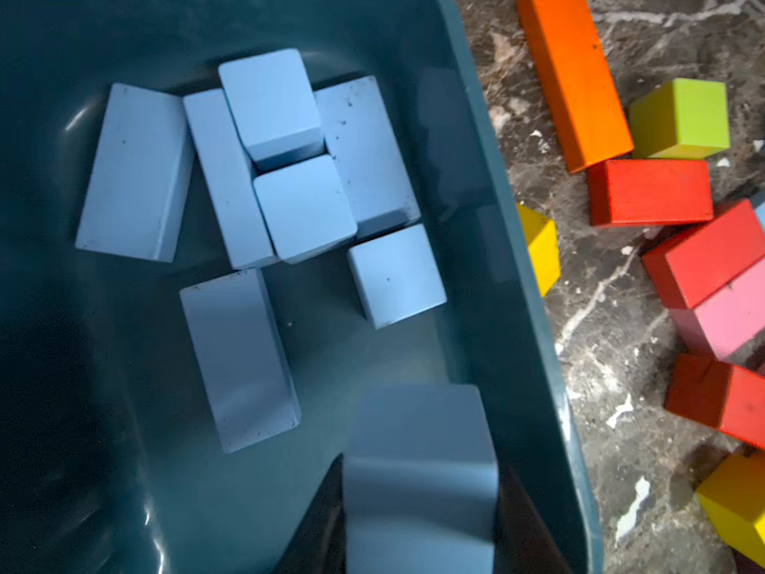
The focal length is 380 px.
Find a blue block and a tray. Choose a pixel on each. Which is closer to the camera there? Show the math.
Blue block: pixel (419, 455), depth ≈ 7.3 cm
Tray: pixel (464, 105), depth ≈ 11.9 cm
Comparison: 7.3 < 11.9
Answer: blue block
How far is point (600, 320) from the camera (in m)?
0.192
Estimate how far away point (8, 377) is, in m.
0.113
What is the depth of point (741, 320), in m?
0.190
